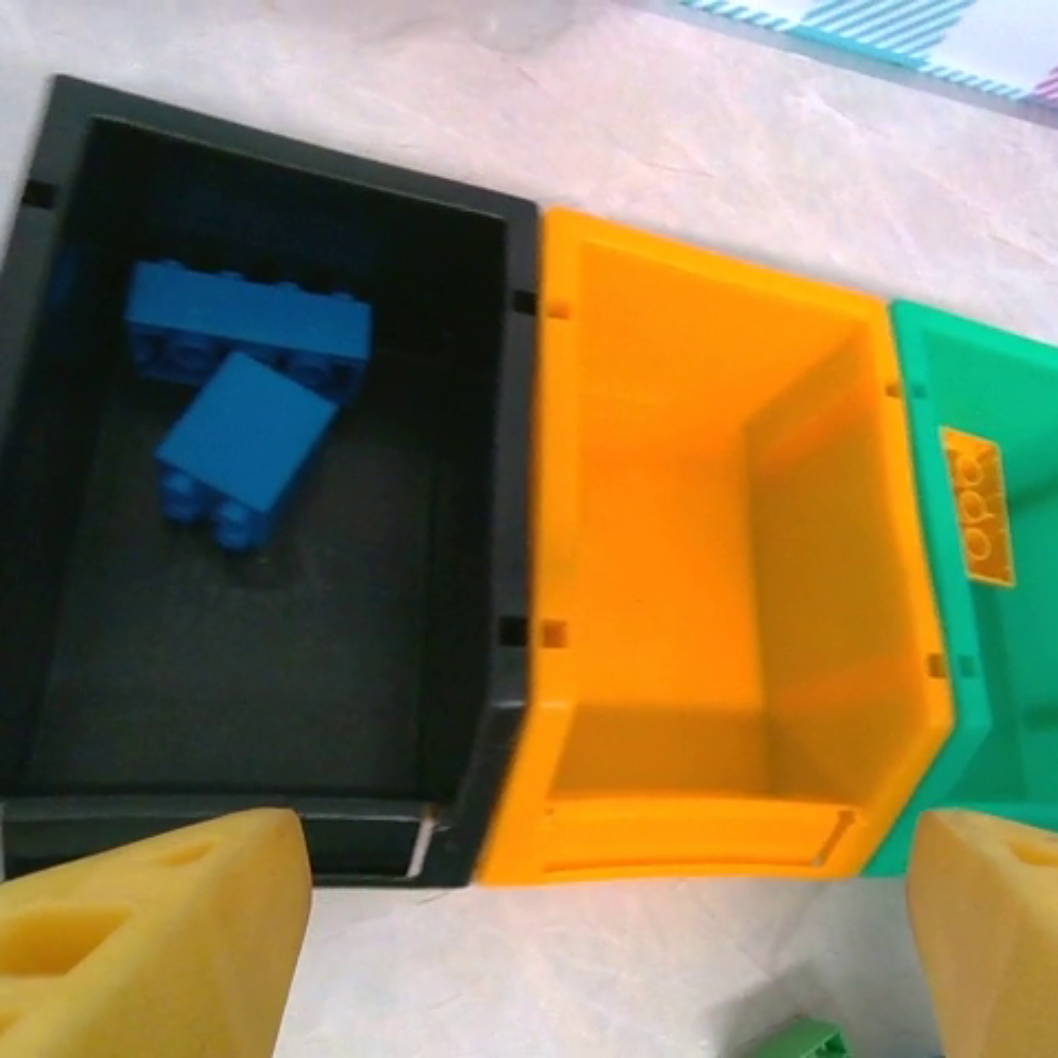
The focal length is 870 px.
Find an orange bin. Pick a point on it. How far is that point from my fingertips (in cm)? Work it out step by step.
Where the fingertips would meet: pixel (609, 859), depth ≈ 9.3 cm
Orange bin: pixel (739, 715), depth ≈ 29.8 cm
Forward = object depth − fingertip depth = 29.8 − 9.3 = 20.5 cm
Right of the fingertips ≈ 4.6 cm
Down from the fingertips ≈ 2.8 cm
Straight-line distance = √(forward² + right² + down²) = √(20.5² + 4.6² + 2.8²) = 21.2 cm
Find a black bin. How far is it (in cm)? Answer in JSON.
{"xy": [122, 682], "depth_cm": 23.1}
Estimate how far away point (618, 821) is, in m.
0.23
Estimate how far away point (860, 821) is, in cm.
25.1
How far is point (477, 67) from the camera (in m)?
0.35
